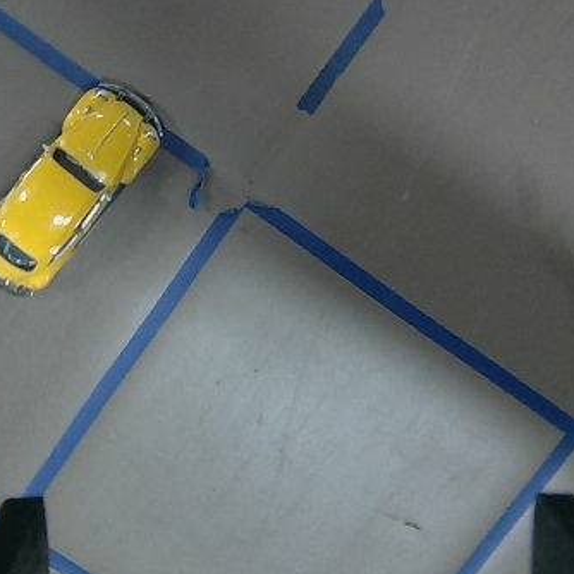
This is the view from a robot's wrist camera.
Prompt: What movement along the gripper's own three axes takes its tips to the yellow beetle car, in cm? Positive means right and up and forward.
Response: (-11.5, 2.4, 24.8)

